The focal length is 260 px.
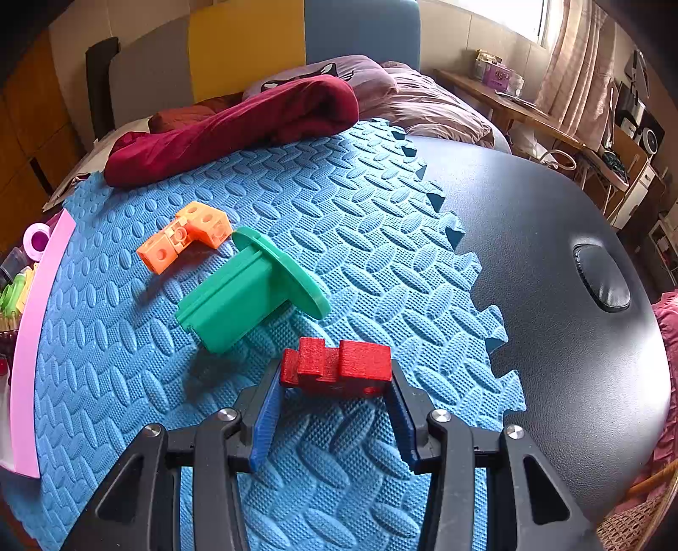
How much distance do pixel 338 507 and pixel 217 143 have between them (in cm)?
31.2

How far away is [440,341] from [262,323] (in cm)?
10.0

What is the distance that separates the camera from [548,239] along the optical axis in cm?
19.8

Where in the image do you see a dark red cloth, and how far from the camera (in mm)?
(237,127), 210 mm

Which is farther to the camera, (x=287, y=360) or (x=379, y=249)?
(x=379, y=249)

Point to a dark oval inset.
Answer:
(602,282)

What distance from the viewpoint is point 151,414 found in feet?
0.357

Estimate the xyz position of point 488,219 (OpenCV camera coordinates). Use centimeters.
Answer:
(14.2, -7.0, 20.1)

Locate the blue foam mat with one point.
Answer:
(339, 475)

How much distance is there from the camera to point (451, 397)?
0.120 metres

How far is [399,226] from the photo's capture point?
0.184 metres

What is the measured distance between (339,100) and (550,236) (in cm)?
26.1

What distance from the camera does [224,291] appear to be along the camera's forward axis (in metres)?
0.111

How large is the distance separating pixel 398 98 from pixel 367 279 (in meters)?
0.440

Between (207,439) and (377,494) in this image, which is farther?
(377,494)

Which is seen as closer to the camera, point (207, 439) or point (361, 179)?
point (207, 439)

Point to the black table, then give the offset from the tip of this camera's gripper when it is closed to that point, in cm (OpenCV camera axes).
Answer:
(551, 297), offset (17.8, -3.5, 2.9)

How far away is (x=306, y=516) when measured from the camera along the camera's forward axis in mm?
88

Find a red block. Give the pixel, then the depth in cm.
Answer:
(337, 367), 10.0 cm

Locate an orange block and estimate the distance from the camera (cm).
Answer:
[184, 242], 15.9 cm

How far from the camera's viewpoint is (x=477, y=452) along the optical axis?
63 mm

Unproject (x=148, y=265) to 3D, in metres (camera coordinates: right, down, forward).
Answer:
(-0.126, -0.020, 0.144)

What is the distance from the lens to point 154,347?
13.0 centimetres
